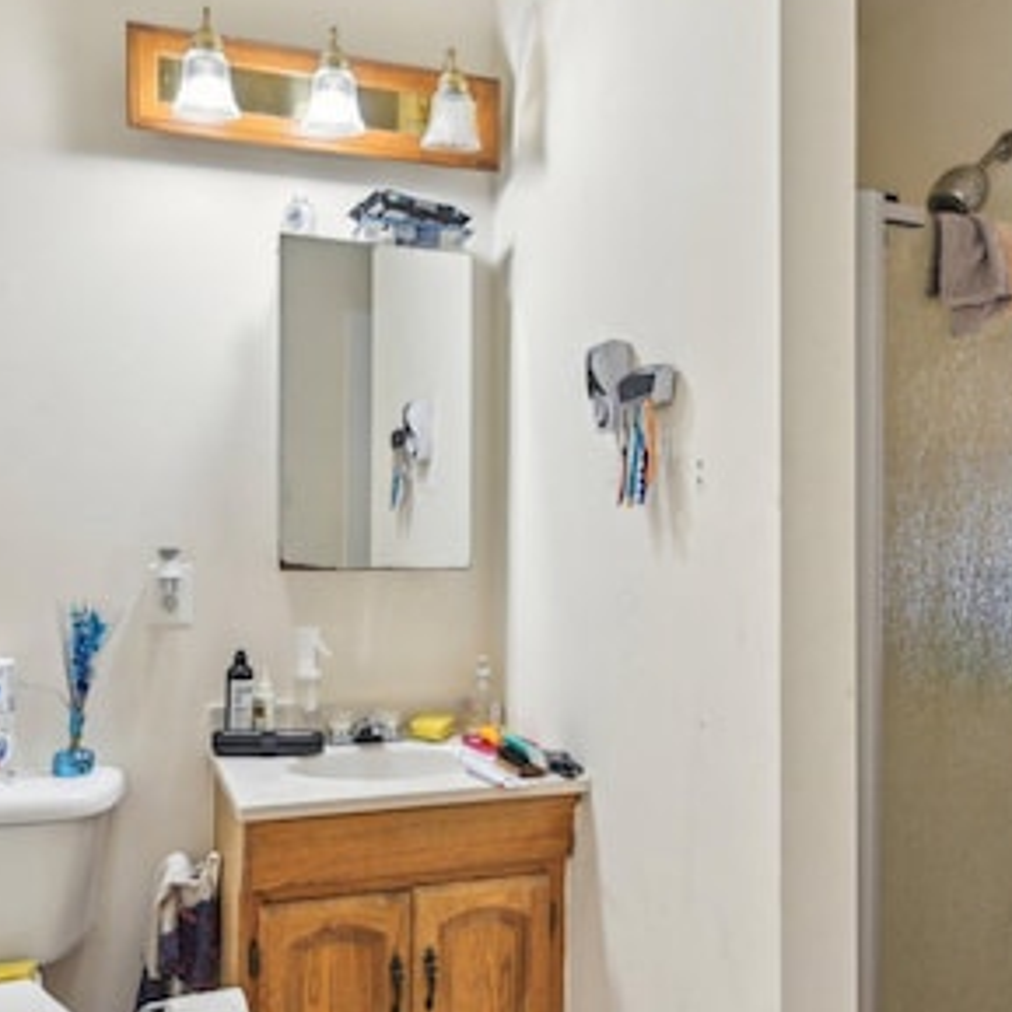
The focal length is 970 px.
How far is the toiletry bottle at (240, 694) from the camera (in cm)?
219.1
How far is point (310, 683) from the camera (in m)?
2.273
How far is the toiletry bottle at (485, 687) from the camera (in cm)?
238.3
